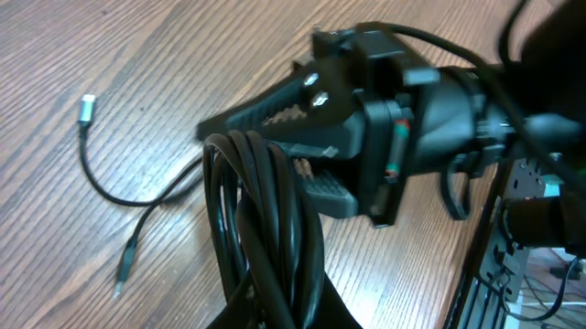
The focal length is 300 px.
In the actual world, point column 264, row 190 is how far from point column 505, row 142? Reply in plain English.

Just about 14.1 centimetres.

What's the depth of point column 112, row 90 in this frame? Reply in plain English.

Roughly 29.4 centimetres from the viewpoint.

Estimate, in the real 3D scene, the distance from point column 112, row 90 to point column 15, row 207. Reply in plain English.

Roughly 13.1 centimetres in a straight line.

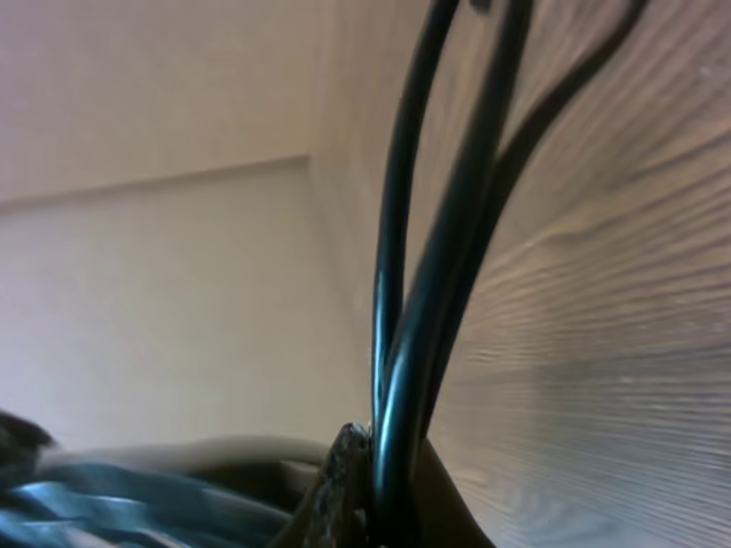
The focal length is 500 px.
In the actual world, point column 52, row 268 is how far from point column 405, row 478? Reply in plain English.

Just about 99.8 centimetres.

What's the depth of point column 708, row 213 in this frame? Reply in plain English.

Roughly 16.1 centimetres from the viewpoint.

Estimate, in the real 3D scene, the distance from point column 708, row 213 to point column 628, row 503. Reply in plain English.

Roughly 16.7 centimetres in a straight line.

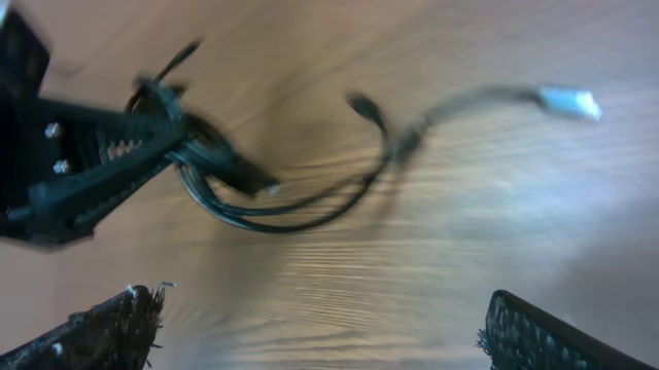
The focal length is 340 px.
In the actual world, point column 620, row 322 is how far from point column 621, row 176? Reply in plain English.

Just about 8.6 centimetres.

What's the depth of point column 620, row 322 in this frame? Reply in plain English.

Roughly 19.3 centimetres from the viewpoint.

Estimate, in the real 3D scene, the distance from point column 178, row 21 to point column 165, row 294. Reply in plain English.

Roughly 45.2 centimetres in a straight line.

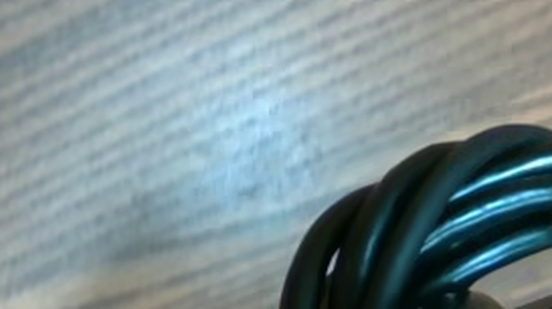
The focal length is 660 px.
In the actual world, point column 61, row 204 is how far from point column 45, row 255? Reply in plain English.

Just about 1.8 centimetres.

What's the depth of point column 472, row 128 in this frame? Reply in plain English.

Roughly 25.4 centimetres from the viewpoint.

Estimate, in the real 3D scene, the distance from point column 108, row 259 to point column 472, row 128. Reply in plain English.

Roughly 14.4 centimetres in a straight line.

